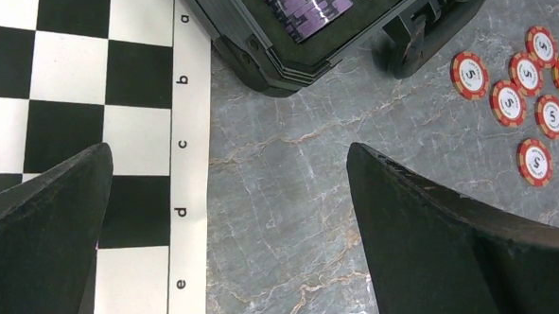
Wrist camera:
How much space is there between your fingertips and the red chip seen at x=524, y=68? Tell me briefly. 33.2 centimetres in a straight line.
